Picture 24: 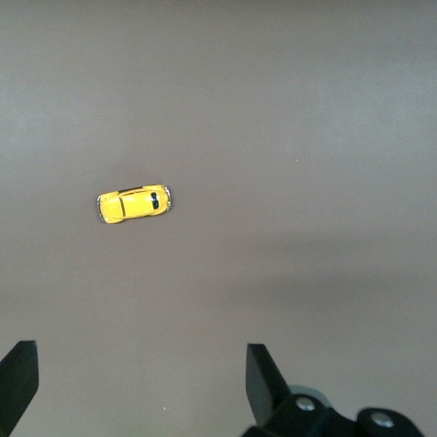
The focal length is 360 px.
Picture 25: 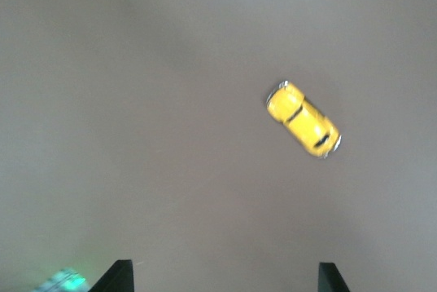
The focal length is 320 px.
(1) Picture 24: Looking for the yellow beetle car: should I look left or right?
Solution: left
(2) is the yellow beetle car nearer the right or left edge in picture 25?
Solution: right
